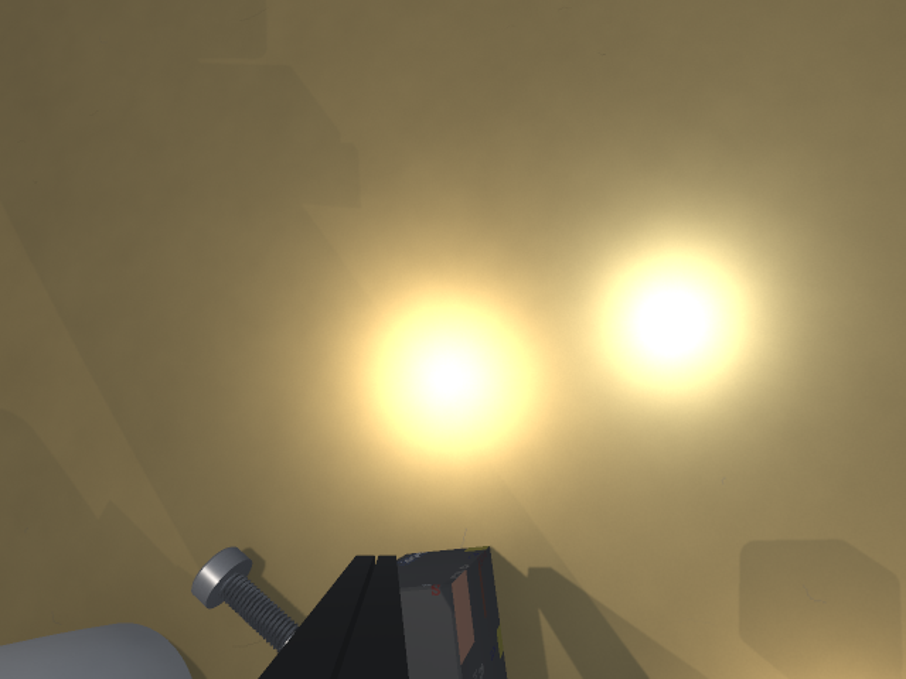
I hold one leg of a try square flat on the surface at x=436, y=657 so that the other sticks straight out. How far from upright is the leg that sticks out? About 0 degrees
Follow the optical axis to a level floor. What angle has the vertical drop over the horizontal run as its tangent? About 72 degrees
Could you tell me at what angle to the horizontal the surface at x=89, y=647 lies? About 84 degrees
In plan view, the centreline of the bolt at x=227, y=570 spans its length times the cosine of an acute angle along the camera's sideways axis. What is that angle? About 34 degrees
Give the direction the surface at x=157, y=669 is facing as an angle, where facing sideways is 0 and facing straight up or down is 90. About 7 degrees
